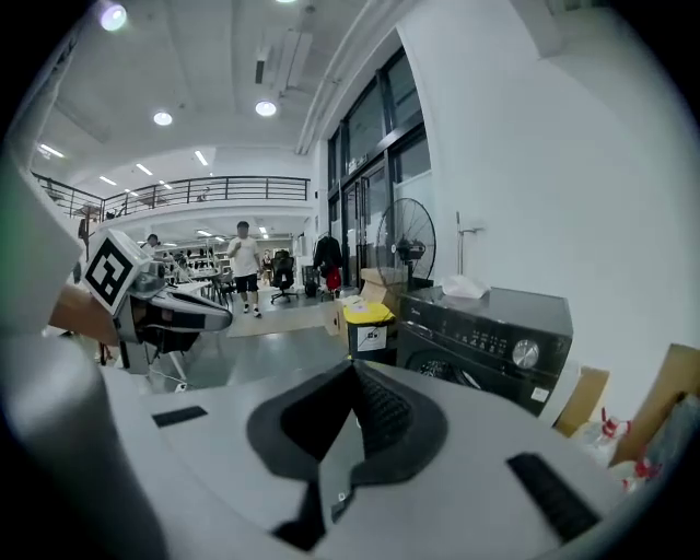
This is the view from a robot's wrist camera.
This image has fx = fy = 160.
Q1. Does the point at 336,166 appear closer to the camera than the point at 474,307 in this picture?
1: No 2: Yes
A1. 1

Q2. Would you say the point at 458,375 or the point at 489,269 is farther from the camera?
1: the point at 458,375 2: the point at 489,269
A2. 2

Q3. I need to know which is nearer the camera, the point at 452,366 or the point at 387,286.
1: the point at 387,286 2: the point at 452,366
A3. 2

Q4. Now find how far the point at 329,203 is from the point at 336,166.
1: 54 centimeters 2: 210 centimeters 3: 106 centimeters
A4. 3

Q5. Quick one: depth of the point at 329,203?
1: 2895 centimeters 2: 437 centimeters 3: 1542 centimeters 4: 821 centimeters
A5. 2

